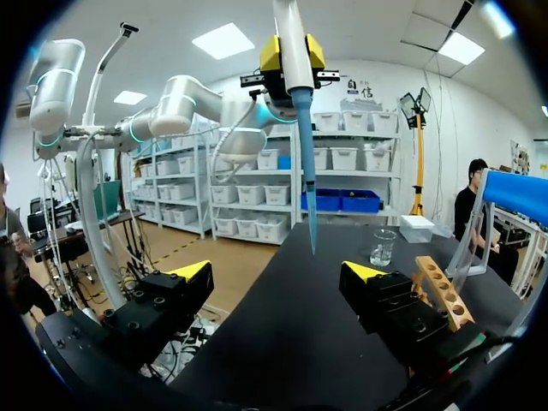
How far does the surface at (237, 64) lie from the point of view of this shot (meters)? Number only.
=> 2.17
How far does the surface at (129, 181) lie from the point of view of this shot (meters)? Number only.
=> 3.17
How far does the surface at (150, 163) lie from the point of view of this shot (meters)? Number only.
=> 2.99
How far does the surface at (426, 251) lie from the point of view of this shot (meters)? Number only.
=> 0.41
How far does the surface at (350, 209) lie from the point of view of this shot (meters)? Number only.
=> 1.75
